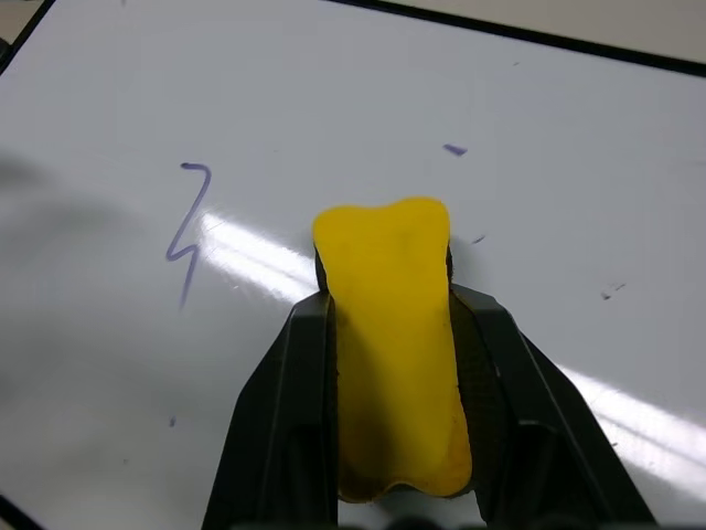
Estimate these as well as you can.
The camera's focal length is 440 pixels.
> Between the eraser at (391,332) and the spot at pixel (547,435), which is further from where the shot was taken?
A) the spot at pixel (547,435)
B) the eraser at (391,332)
B)
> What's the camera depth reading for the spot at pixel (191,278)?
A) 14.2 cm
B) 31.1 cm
A)
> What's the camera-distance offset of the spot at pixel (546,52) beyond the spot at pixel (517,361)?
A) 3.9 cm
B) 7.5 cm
B)
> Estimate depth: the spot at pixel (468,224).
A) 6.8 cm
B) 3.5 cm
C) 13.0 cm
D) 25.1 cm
C)
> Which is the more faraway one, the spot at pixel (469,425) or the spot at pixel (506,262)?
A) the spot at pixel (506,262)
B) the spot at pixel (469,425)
A)
